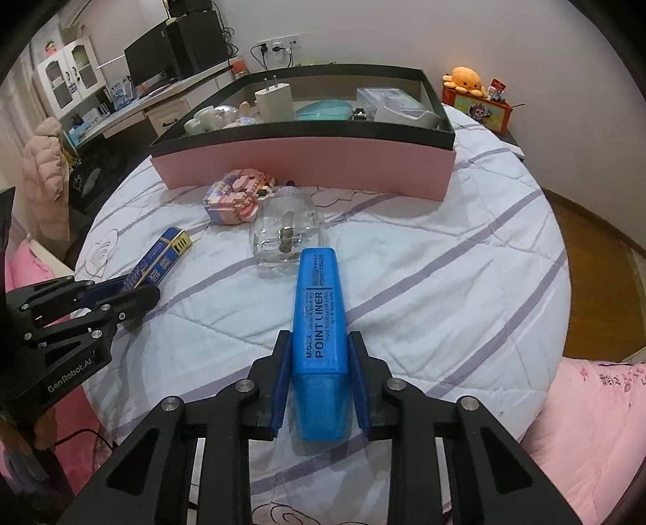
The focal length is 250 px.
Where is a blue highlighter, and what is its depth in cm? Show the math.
Location: (319, 339)
Opposite edges: (292, 344), (347, 344)
Size in the image = 347 - 292 = 55 px
Physical size: about 2.4 cm
Distance from the camera = focal length * physical size / size in the image = 250 * 2.4 / 55 = 10.9 cm
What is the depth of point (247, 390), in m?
0.072
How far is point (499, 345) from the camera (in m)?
0.107
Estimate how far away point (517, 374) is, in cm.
9.6
